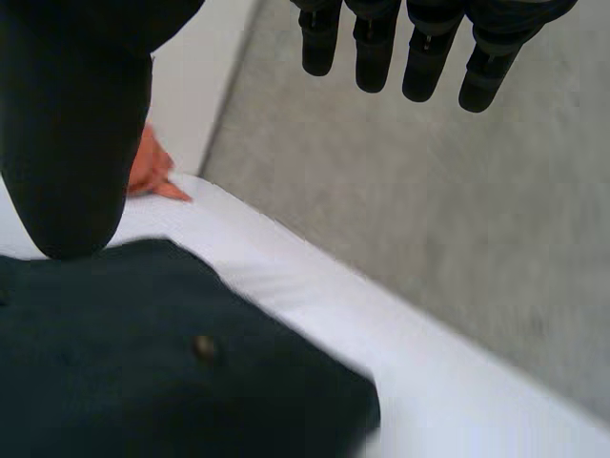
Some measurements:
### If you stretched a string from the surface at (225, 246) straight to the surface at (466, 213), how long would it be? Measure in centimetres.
37.9 centimetres

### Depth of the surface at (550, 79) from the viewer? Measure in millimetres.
532 millimetres

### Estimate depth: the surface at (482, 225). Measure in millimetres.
579 millimetres

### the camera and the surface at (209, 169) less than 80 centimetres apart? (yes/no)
no

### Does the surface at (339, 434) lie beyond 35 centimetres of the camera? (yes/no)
no

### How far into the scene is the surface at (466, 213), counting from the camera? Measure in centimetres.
59.3 centimetres

